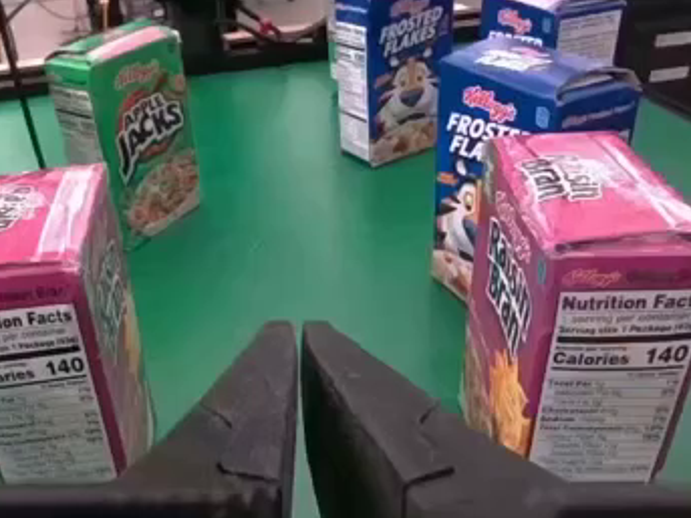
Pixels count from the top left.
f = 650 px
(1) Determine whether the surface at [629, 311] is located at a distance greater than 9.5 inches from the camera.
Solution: No
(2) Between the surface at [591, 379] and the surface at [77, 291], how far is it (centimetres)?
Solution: Around 13.9 centimetres.
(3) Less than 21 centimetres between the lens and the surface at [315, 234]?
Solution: No
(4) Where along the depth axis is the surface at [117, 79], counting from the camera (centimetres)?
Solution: That's 35.3 centimetres.
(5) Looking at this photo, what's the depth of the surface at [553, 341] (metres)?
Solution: Maybe 0.180 metres.
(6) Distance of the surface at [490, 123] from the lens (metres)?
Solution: Roughly 0.290 metres from the viewpoint.
